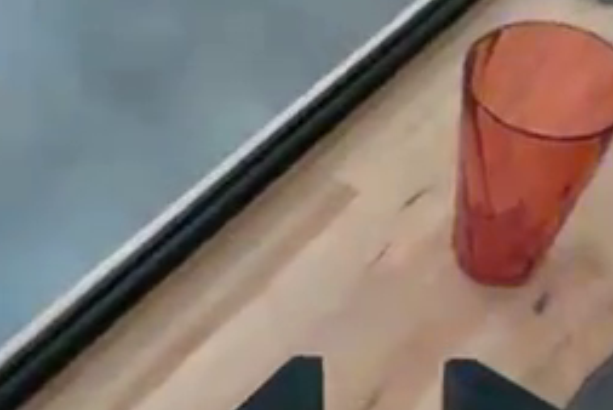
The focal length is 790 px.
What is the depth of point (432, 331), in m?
0.512
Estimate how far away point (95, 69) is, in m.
1.880
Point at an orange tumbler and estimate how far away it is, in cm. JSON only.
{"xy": [548, 76], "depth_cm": 46.0}
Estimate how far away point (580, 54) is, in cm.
44.3
